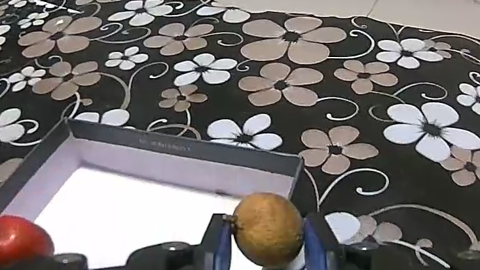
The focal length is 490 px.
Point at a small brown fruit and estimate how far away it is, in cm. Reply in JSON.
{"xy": [268, 225], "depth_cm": 13.1}
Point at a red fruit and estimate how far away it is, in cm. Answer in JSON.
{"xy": [10, 237], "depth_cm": 16.9}
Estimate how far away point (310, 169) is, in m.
0.33
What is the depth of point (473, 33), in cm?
140.5
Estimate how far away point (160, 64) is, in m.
0.46
